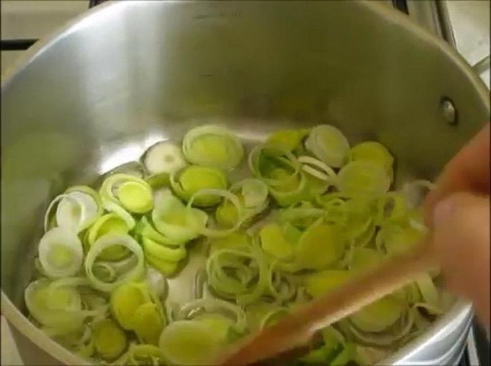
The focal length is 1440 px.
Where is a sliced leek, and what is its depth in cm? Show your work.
Location: (213, 147)
Opposite edges: (182, 140), (243, 153)
Size in pixels = sqrt((243 - 182)**2 + (153 - 140)**2) = 62 px
Real size ~ 3.4 cm
Depth = focal length * real size / size in pixels = 1440 * 3.4 / 62 = 79.0 cm
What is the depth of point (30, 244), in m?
0.75
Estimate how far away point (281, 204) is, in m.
0.77
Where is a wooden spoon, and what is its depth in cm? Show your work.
Location: (332, 308)
Opposite edges: (222, 365), (430, 253)
Size in pixels = sqrt((430 - 222)**2 + (365 - 253)**2) = 236 px
Real size ~ 9.8 cm
Depth = focal length * real size / size in pixels = 1440 * 9.8 / 236 = 59.8 cm
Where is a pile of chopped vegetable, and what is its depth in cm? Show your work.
Location: (244, 242)
Opposite edges: (38, 272), (424, 226)
Size in pixels = sqrt((424 - 38)**2 + (272 - 226)**2) = 389 px
Real size ~ 20.2 cm
Depth = focal length * real size / size in pixels = 1440 * 20.2 / 389 = 74.8 cm
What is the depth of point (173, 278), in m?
0.75
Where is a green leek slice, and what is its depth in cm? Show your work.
Location: (214, 311)
Opposite edges: (182, 306), (245, 318)
Size in pixels = sqrt((245 - 182)**2 + (318 - 306)**2) = 64 px
Real size ~ 3.3 cm
Depth = focal length * real size / size in pixels = 1440 * 3.3 / 64 = 74.2 cm
